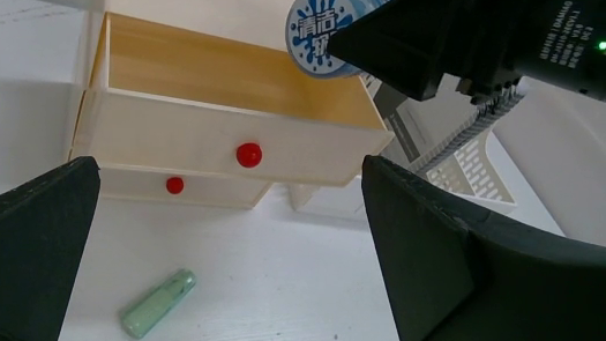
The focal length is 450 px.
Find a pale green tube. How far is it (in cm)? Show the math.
Position in the image: (144, 312)
Edges: (126, 329), (190, 271)
Size in the image = √((190 − 126)² + (329 − 271)²) = 86 px
Actual size ≈ 8.3 cm
Depth = focal length × actual size ÷ size in the image = 450 × 8.3 ÷ 86 = 43.4 cm
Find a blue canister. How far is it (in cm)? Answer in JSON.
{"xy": [327, 8], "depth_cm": 29.9}
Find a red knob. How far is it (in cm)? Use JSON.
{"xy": [247, 153], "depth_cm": 32.8}
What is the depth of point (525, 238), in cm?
7.7
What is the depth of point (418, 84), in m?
0.246
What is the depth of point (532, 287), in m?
0.060
